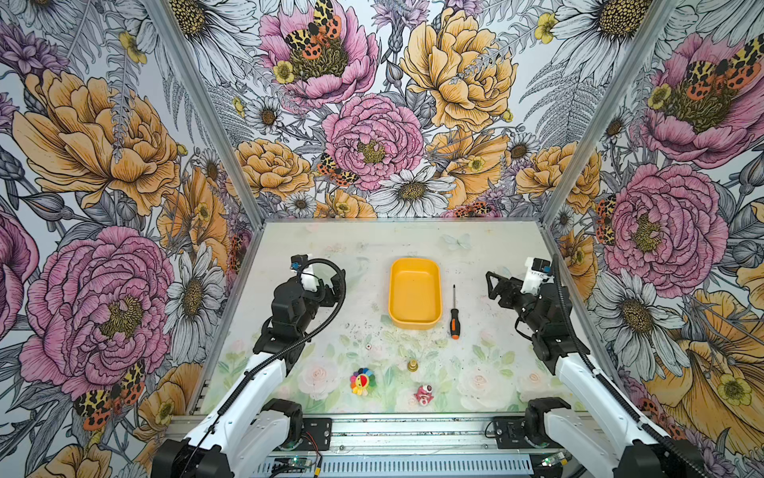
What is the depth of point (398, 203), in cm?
122.3
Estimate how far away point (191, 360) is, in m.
0.858
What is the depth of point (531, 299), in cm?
71.6
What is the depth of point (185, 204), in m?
0.835
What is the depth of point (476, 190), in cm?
116.8
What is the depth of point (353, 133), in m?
0.993
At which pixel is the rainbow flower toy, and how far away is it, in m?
(363, 381), 0.823 m
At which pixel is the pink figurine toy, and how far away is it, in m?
(424, 396), 0.774 m
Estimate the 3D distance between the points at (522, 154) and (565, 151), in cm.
14.4
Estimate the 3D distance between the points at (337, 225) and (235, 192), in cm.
39.0
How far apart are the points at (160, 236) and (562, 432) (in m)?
0.996
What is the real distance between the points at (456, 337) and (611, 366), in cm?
47.8
